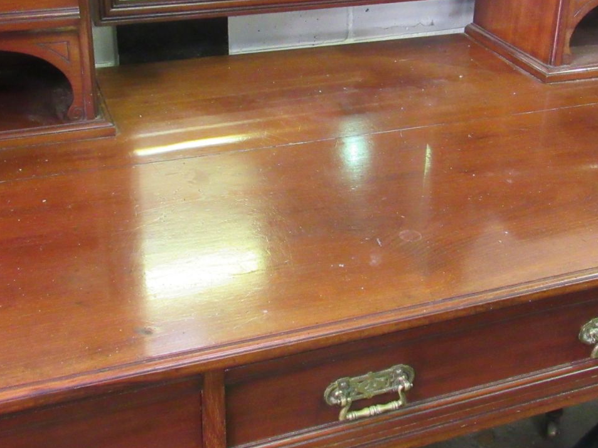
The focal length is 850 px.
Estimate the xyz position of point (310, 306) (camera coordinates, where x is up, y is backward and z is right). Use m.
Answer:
(-0.08, -0.81, 0.01)

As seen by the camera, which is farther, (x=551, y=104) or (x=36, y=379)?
(x=551, y=104)

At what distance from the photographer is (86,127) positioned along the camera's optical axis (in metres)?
1.11

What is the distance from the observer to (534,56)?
136cm

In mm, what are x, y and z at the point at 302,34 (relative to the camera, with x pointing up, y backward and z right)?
(330, -1458, 6)

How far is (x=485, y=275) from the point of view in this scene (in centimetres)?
85

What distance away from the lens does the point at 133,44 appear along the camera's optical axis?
134cm

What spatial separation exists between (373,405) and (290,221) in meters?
0.21

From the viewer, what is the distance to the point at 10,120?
3.67ft

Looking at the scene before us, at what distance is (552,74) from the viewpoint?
131 cm

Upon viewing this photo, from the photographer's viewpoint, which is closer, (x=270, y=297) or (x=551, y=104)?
(x=270, y=297)

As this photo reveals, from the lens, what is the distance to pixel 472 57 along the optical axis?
4.65ft

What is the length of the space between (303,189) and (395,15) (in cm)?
63

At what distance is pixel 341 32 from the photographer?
1483 mm

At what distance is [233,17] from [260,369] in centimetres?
72

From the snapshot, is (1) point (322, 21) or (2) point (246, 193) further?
(1) point (322, 21)

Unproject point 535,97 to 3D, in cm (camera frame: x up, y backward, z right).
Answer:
(19, -127, 36)

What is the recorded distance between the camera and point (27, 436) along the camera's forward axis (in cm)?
79

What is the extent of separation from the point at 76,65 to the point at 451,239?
519 millimetres

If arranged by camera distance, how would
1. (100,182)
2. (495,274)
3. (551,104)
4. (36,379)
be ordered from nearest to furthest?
1. (36,379)
2. (495,274)
3. (100,182)
4. (551,104)

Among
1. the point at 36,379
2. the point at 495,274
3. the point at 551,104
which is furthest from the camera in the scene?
the point at 551,104

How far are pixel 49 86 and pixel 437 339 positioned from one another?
2.20 ft

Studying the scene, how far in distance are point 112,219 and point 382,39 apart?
74 centimetres
